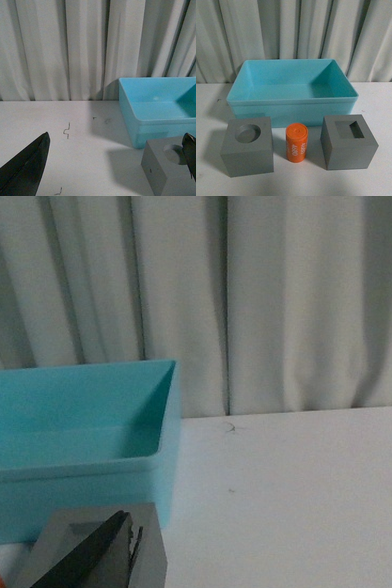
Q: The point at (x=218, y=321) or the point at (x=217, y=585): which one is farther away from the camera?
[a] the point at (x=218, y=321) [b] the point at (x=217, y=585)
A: a
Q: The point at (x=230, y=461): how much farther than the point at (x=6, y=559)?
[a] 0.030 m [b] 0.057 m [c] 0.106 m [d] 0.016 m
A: c
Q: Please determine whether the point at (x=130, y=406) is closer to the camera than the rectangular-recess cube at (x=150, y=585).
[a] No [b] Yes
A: a
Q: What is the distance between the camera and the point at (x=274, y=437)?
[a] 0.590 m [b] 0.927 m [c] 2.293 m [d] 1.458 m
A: a
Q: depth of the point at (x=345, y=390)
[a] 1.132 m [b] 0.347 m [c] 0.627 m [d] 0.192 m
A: c
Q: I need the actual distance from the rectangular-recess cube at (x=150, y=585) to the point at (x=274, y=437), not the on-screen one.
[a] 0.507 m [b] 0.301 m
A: b
